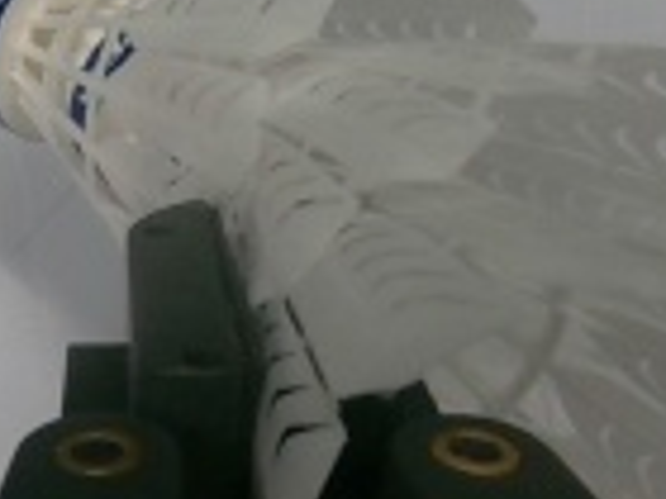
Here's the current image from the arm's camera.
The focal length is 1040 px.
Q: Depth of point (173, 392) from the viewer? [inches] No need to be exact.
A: 3 in
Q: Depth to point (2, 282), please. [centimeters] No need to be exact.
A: 16 cm
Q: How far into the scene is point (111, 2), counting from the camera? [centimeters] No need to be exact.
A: 14 cm
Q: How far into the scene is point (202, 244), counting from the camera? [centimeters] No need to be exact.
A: 10 cm
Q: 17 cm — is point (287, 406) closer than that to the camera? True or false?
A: True
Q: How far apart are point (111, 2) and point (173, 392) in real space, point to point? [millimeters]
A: 74 mm
